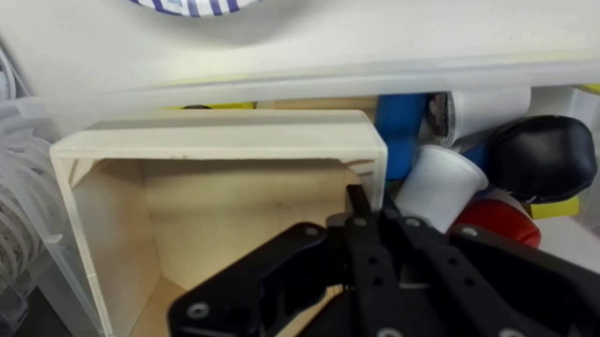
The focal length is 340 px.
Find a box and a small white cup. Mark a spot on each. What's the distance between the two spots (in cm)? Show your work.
Box: pixel (188, 186), depth ≈ 21.4 cm
Small white cup: pixel (444, 180), depth ≈ 21.2 cm
Gap across the image ≈ 15.8 cm
Depth gap = 21.4 - 21.2 = 0.2 cm
Straight-line distance = √(gap across the image² + depth gap²) = √(15.8² + 0.2²) = 15.8 cm
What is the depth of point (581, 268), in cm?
10.2
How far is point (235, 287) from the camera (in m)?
0.09
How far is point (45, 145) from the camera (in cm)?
25.2
